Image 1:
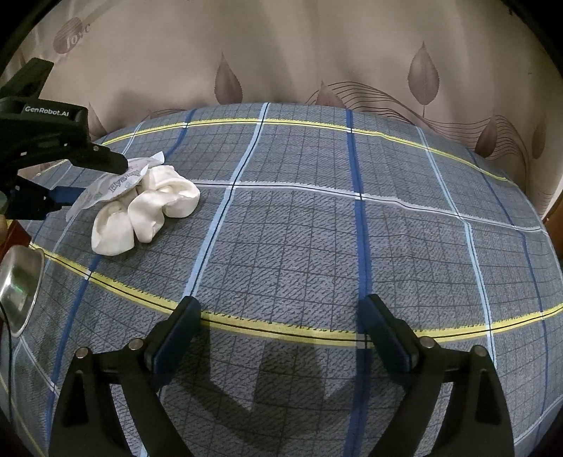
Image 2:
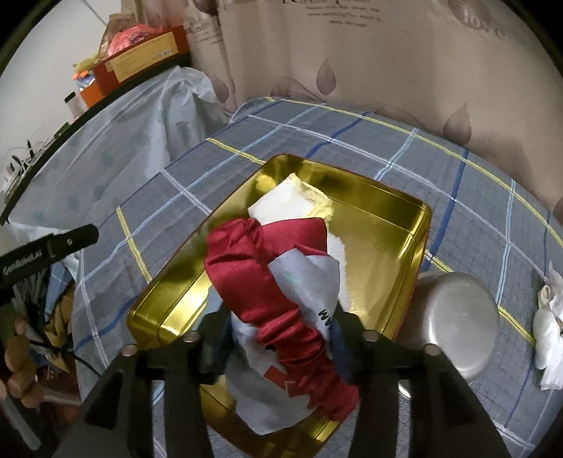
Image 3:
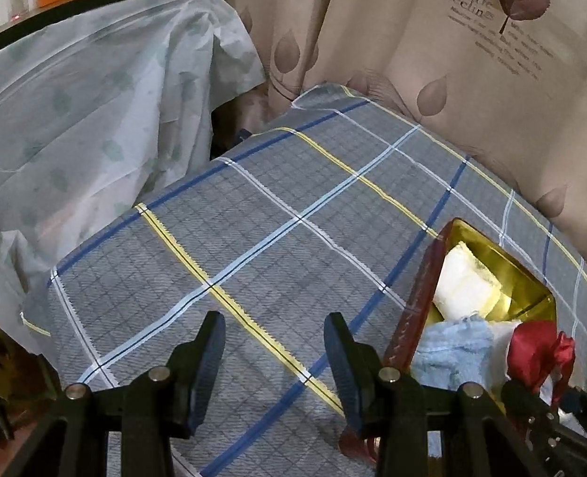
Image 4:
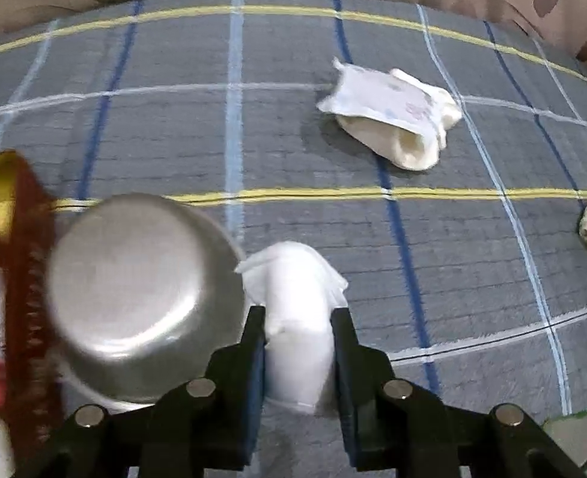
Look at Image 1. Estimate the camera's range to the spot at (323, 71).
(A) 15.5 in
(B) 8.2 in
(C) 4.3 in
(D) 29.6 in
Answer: B
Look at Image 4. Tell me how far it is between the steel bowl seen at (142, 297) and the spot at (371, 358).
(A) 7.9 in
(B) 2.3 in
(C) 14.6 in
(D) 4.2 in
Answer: D
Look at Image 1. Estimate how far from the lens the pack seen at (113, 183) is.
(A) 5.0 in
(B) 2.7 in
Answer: A
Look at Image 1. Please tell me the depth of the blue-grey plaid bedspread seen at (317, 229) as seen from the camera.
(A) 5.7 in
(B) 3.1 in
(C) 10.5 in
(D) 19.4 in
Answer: A
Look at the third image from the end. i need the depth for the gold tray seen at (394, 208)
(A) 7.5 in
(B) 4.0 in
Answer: A
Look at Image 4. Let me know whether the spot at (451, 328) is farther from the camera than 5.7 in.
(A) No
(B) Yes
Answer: B
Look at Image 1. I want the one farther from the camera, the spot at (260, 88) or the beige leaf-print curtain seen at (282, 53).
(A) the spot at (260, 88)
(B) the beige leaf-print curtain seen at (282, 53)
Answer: A
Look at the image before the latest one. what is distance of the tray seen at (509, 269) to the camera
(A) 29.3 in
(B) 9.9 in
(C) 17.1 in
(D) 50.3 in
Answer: B
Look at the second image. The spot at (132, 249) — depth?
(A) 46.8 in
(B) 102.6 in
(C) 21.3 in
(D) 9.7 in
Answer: D
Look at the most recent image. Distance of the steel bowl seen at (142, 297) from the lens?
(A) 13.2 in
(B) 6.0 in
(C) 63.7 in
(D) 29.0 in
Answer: B
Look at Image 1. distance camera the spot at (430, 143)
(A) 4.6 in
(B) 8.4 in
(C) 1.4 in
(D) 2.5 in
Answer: B
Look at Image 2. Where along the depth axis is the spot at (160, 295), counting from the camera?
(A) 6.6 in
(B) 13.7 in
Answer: A
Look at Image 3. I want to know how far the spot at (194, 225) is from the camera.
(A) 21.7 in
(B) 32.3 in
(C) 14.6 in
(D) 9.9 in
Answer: D
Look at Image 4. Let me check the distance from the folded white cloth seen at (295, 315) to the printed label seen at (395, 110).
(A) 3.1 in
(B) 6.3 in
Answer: B
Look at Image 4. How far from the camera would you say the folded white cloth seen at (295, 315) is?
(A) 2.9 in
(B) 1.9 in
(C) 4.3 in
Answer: C
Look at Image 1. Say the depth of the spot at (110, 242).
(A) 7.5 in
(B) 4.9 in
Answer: B
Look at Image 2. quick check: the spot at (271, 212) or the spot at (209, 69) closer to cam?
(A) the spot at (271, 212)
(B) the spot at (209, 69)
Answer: A
